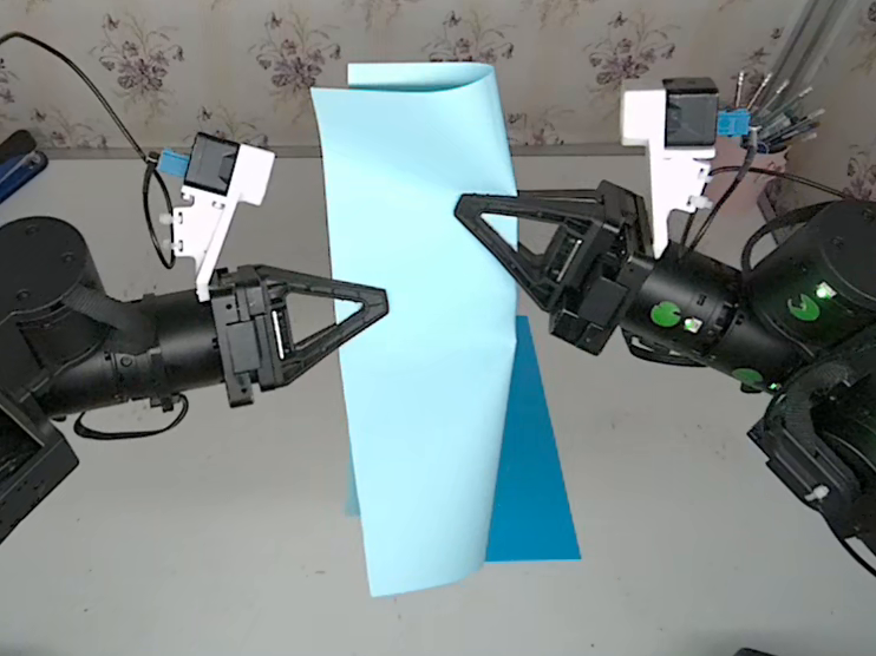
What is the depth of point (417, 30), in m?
1.131
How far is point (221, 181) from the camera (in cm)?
47.5
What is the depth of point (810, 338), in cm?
42.5
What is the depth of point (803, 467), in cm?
44.1
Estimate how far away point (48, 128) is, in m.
1.230
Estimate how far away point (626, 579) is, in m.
0.856
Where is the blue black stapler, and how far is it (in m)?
(17, 162), 1.169 m
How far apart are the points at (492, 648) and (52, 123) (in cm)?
87.7
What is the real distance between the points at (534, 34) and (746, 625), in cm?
72.1
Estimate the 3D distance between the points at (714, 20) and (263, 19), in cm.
58.4
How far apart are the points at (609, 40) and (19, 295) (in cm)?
96.5
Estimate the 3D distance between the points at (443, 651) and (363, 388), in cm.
44.1
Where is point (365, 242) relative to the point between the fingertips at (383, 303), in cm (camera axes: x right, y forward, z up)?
-1.1, -0.7, 3.6
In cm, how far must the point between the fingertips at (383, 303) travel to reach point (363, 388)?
5.1
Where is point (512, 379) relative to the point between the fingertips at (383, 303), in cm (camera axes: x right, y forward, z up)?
7.9, 1.1, -4.6
